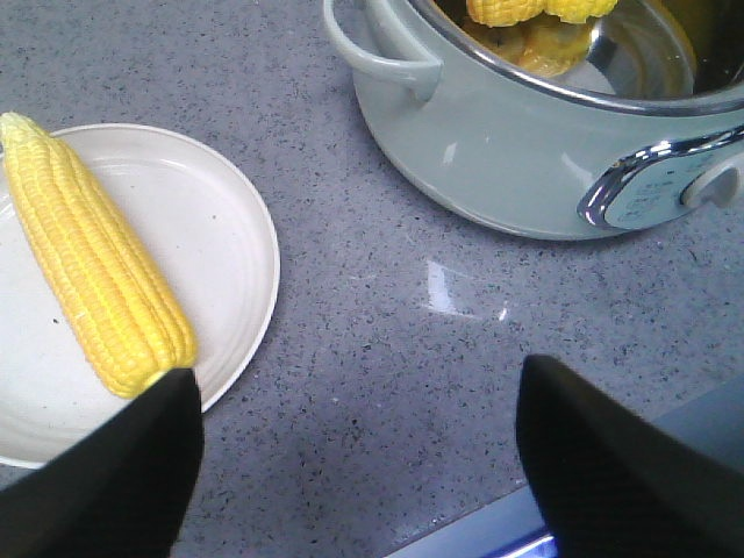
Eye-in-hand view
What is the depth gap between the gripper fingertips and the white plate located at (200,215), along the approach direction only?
236mm along the approach axis.
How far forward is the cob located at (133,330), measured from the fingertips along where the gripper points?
141mm from the fingertips.
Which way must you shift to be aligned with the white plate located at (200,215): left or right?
Looks like left.
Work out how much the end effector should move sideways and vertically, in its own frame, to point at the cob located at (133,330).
To center the cob located at (133,330) on the tool axis, the gripper moves 106mm to the left and 62mm down.
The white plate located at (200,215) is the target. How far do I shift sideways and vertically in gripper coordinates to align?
The gripper should go 95mm to the left and 36mm down.
